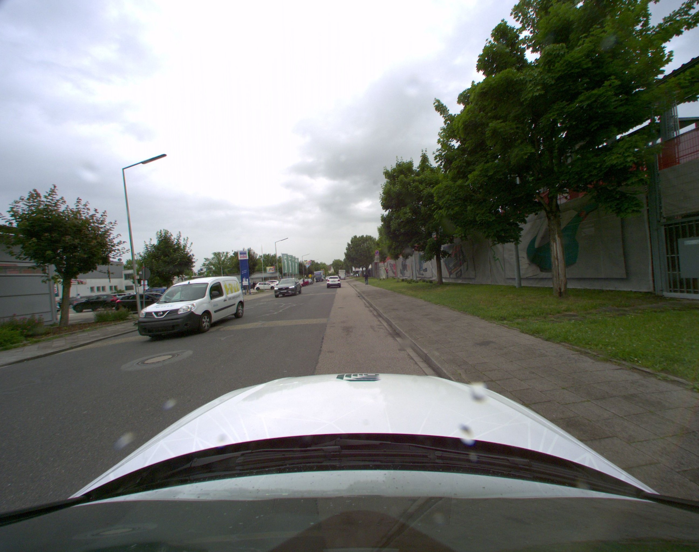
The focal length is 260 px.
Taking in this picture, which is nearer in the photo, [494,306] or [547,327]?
[547,327]

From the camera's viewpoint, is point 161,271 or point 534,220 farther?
point 161,271

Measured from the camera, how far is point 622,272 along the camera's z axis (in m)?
8.25

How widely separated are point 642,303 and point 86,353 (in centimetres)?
1467

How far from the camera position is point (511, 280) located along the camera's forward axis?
538 inches

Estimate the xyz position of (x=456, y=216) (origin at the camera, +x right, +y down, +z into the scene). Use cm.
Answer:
(355, -199, 908)

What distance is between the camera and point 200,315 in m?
8.16

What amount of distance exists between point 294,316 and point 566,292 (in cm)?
956

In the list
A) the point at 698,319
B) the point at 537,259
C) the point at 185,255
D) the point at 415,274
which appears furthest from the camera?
the point at 415,274

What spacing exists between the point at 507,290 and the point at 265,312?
10596mm

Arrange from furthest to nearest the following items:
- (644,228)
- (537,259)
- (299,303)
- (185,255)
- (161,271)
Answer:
(185,255) → (161,271) → (299,303) → (537,259) → (644,228)

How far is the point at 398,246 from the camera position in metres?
18.1

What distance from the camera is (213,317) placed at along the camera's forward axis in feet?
28.9

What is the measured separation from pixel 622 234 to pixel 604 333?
240 inches

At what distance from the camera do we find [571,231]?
9931mm

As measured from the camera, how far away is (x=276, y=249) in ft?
154

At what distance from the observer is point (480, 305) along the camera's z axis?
321 inches

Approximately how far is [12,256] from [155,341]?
13.1 meters

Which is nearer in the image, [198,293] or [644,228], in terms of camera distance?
[644,228]

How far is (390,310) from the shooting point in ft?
31.8

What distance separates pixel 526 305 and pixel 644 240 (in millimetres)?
4138

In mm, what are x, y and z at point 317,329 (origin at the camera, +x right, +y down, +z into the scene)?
(-1050, 1529, 7352)

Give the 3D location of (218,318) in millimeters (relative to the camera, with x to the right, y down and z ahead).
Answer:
(-4815, 1554, 9289)
